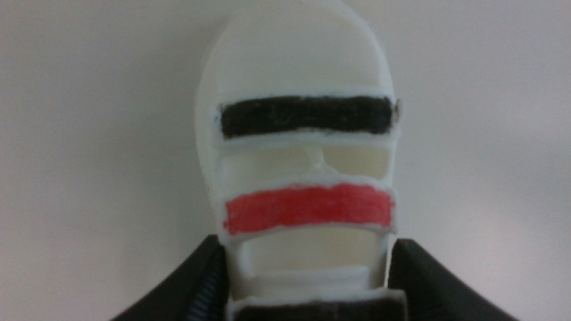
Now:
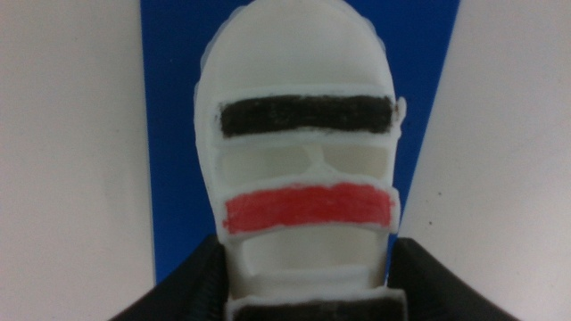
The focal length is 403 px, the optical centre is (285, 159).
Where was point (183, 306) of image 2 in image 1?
on the gripper
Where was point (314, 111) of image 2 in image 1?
moved
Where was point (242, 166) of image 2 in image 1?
moved
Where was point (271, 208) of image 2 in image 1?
moved
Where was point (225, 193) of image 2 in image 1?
moved
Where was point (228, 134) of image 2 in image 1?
moved
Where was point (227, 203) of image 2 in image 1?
moved
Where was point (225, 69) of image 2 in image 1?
moved
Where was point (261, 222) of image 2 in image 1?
moved
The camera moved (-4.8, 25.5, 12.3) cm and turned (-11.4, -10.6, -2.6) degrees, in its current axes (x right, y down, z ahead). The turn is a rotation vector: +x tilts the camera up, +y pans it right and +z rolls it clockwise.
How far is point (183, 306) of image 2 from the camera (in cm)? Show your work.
In image 1: it moves with the camera, so can't triangulate
Estimated depth ≈ 8.0 cm
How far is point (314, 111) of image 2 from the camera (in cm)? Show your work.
In image 1: it moved, so can't triangulate
Estimated depth ≈ 10.6 cm
